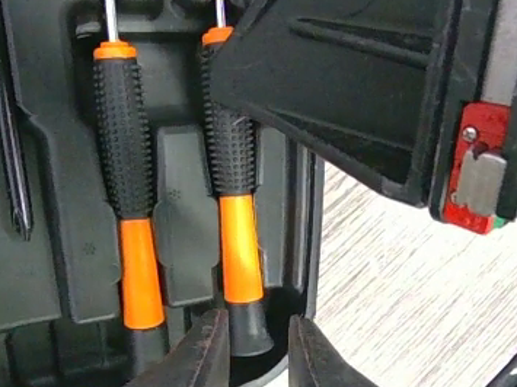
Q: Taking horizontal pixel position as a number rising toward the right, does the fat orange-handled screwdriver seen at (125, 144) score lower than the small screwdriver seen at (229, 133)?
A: yes
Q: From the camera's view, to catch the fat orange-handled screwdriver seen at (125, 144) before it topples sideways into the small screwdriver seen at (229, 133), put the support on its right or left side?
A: right
